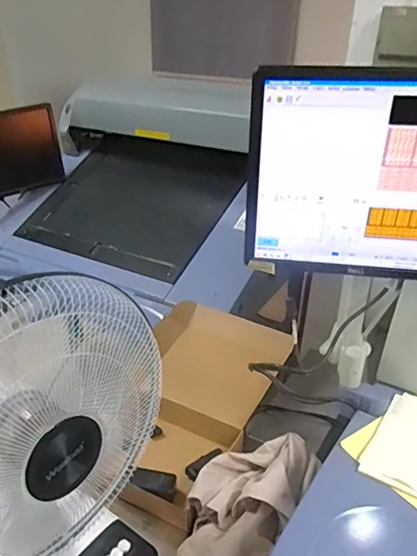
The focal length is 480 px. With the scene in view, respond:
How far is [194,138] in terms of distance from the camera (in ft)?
6.195

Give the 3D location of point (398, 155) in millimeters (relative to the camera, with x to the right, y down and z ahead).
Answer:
(270, -170, 730)

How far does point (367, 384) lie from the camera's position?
96.9 centimetres

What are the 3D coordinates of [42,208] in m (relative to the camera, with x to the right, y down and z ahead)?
(-0.666, -0.265, 1.961)

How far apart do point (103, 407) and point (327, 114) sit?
592mm

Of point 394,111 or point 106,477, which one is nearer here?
point 394,111

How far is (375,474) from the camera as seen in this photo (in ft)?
2.592

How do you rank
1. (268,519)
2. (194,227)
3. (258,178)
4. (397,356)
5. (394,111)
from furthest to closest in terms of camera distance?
(194,227), (397,356), (268,519), (258,178), (394,111)

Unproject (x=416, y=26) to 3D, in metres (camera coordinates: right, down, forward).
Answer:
(0.569, -0.682, 1.453)

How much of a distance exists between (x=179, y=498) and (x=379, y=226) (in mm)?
708

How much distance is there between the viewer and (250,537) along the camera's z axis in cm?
84.2

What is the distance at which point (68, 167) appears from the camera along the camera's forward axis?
2076mm

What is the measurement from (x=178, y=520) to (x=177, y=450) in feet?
0.633

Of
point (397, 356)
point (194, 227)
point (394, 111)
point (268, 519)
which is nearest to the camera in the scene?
point (394, 111)

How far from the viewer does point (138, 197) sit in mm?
1943

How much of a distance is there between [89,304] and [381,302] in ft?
1.800

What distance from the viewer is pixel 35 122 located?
191.4 cm

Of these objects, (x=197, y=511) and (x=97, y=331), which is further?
(x=197, y=511)

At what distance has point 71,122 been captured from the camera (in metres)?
2.050

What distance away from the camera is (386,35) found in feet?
4.934

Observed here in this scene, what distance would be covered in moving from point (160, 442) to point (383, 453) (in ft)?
1.837

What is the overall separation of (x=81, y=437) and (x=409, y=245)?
57.8 cm
